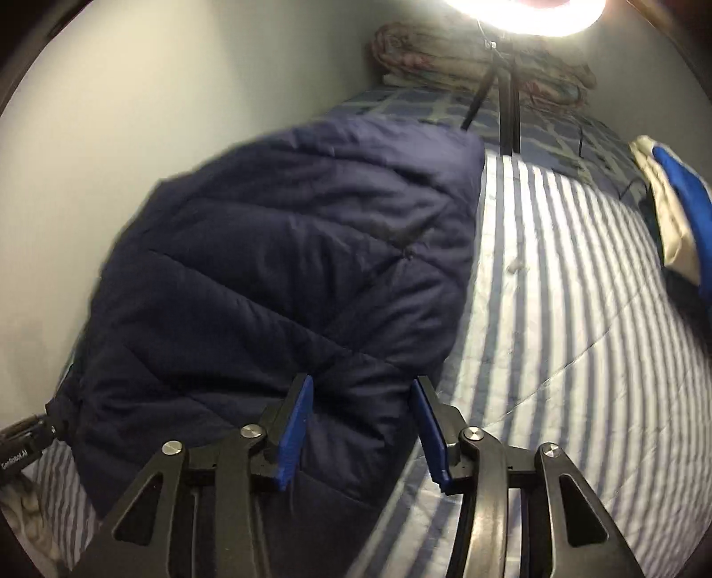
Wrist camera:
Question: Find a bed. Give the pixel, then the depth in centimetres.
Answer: 556,311, 15 centimeters

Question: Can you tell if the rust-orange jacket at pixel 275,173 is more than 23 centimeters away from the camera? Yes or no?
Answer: No rust-orange jacket in this image

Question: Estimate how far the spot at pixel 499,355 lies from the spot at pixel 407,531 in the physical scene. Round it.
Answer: 11 centimeters

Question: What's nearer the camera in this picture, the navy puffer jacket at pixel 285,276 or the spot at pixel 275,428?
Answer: The spot at pixel 275,428

